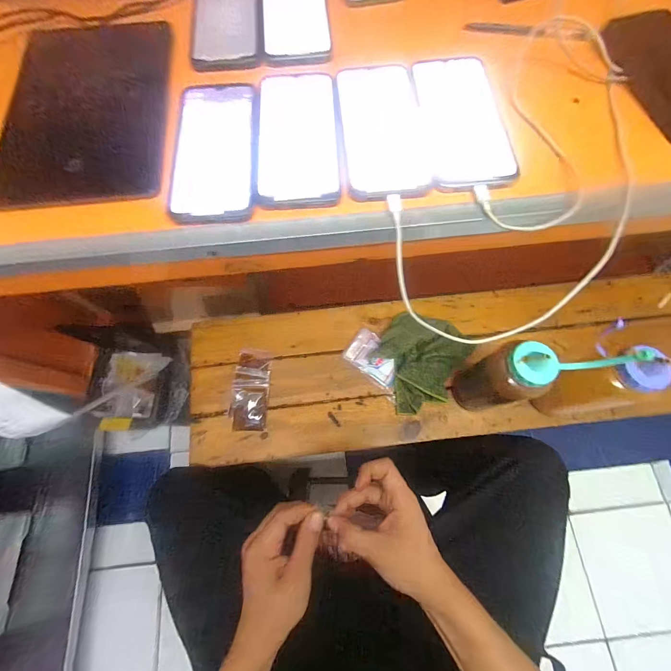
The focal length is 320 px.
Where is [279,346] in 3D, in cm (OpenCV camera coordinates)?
(-11.4, 2.3, 64.2)

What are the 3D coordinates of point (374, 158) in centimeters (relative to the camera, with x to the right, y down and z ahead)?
(3.8, -17.4, 31.1)

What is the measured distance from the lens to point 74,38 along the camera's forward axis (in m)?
0.370

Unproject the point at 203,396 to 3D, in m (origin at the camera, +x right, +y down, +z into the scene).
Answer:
(-0.254, 0.117, 0.609)

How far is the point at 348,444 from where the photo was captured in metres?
0.602

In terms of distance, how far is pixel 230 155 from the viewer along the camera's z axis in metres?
0.306

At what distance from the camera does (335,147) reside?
1.017 feet

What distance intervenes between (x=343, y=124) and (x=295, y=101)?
0.059 metres

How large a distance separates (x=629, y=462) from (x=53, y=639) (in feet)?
5.872

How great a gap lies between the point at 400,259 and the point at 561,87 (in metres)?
0.277

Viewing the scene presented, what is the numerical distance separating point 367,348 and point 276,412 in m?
0.218

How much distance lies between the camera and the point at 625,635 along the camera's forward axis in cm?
97.4

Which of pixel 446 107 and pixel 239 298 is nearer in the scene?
pixel 446 107

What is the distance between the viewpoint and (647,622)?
94.3 cm

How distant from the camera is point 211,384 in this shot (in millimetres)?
616

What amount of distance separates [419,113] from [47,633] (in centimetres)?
142.6

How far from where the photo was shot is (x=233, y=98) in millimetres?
332

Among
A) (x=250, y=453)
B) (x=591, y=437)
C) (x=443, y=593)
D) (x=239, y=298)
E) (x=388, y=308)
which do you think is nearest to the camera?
(x=443, y=593)

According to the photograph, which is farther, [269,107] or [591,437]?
[591,437]

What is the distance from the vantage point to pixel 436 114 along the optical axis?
32.8 centimetres

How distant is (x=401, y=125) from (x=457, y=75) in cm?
8.6

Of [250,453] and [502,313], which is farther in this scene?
[502,313]

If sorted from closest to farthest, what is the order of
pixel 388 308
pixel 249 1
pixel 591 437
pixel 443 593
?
pixel 443 593, pixel 249 1, pixel 388 308, pixel 591 437
